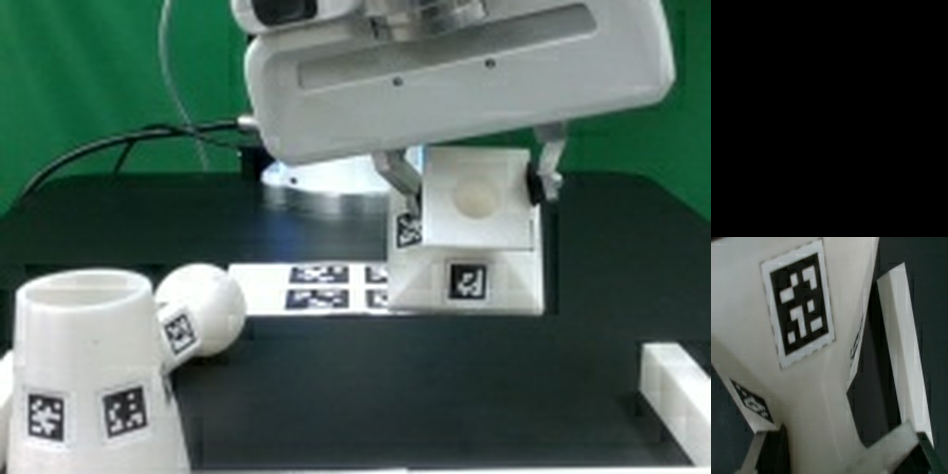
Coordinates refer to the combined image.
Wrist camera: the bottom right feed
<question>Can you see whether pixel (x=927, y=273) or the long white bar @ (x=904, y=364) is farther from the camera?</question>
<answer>Pixel (x=927, y=273)</answer>
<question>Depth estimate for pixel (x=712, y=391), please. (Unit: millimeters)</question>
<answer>180 mm</answer>
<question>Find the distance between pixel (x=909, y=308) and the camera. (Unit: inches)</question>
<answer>7.6 in</answer>
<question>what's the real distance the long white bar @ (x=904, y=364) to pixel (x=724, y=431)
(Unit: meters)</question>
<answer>0.207 m</answer>
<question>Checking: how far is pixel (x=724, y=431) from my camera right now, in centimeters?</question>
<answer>18.4 cm</answer>
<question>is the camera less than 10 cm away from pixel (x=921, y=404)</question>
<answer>No</answer>
